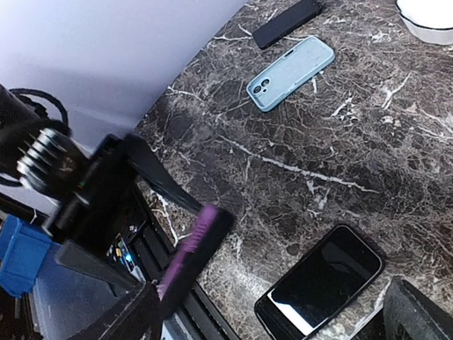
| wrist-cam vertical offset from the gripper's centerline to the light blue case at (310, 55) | Up: 1.8 centimeters |
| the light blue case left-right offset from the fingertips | Right: 6.2 centimeters |
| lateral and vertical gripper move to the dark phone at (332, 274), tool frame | Right: 6.2 centimeters, then down: 16.3 centimeters |
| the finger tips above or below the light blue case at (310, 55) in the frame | Below |
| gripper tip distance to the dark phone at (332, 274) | 23.0 centimeters |
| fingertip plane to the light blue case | 44.3 centimeters |
